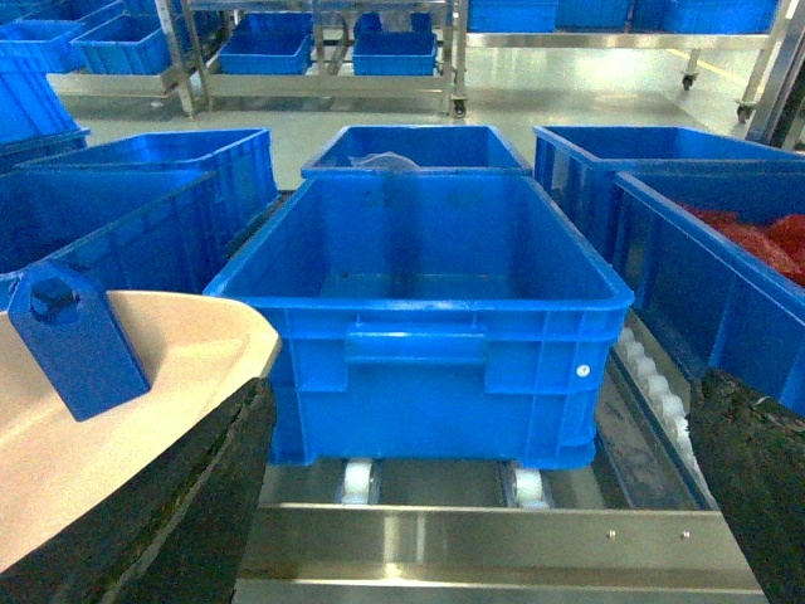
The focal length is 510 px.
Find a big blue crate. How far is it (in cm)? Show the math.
Pixel: (428, 321)
Endpoints: (266, 317), (621, 323)
Span in the image = √((621 - 266)² + (323 - 317)²) = 355 px
True span ≈ 25.7 cm
Distance = focal length · true span / span in the image = 510 · 25.7 / 355 = 36.9 cm
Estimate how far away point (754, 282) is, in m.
0.420
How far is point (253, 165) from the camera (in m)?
1.068
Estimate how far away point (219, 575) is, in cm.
8.1
